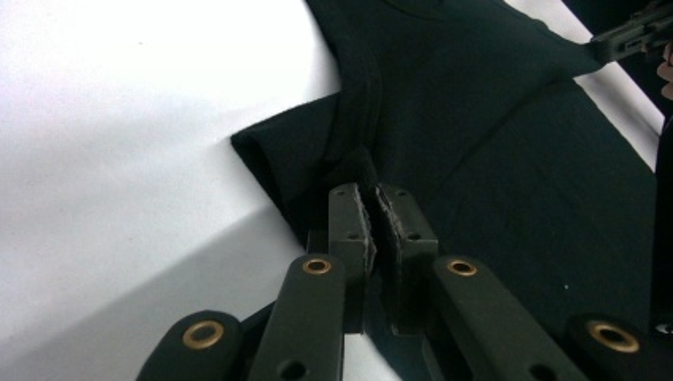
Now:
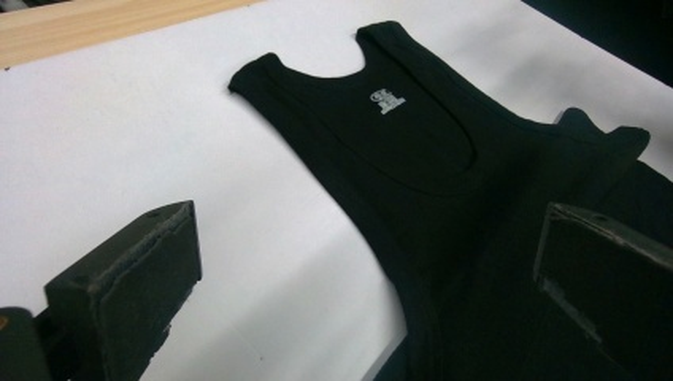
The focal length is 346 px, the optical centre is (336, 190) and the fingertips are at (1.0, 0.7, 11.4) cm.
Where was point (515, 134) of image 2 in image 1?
[481, 0]
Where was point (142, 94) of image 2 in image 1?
out of view
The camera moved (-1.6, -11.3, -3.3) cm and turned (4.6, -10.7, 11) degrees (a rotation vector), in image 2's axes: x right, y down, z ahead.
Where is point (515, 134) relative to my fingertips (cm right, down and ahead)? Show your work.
Same point in image 1: (481, 0)
Lens distortion: small
Without the rotation = (481, 0) rotated by (-4.6, 10.7, -11) degrees = (515, -12)
Disparity in y = -12 − 134 = -146 px
Pixels from centre = -12 − 190 = -202 px
Depth = (focal length × move down − pixels from centre × move ahead) / disparity = (346 × (-11.3) − (-202) × (-3.3)) / (-146) = (-3909.8 − 666.6) / (-146) = -4576.4 / (-146) = 31.3 cm
Right of the camera = (x − centre x) × depth / focal length = (515 − 336) × 31.3 / 346 = 16.2 cm
Down from the camera = (y − centre y) × depth / focal length = (134 − 190) × 31.3 / 346 = -5.1 cm
Offset = (right, down, depth) − fingertips = (16.2, -5.1, 31.3) − (1.0, 0.7, 11.4) = (15.2, -5.8, 19.9) cm
Between the fingers? no
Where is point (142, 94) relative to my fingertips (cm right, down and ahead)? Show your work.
Same point in image 1: out of view, so can't triangulate
Depth ≈ 24.2 cm
Right of the camera ≈ -13.8 cm
Down from the camera ≈ -6.8 cm
Offset = (right, down, depth) − fingertips = (-13.8, -6.8, 24.2) − (1.0, 0.7, 11.4) = (-14.8, -7.5, 12.8) cm
Between the fingers? no
